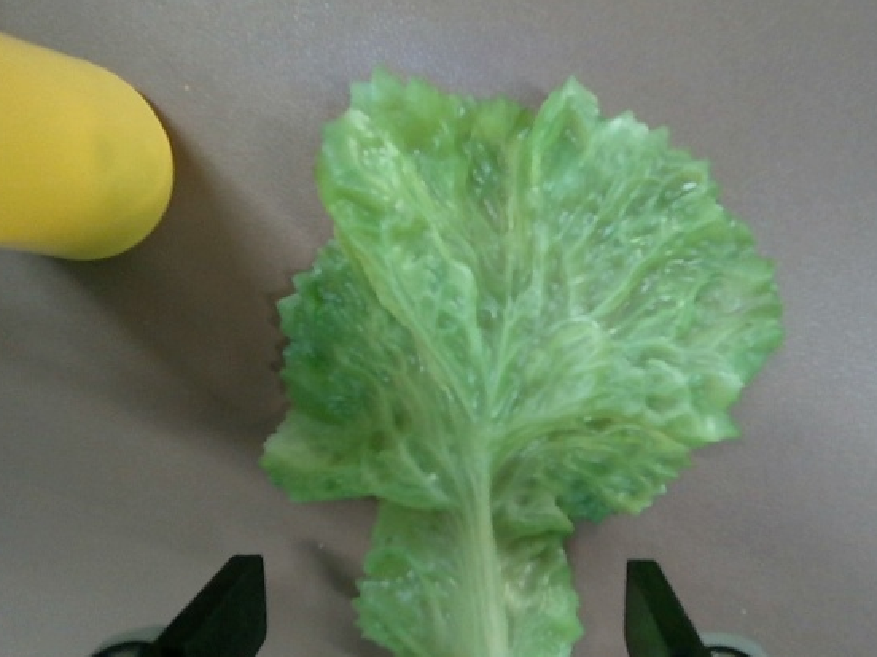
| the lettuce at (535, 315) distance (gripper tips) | 0.075 m. |
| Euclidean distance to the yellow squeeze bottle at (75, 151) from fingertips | 0.128 m. |
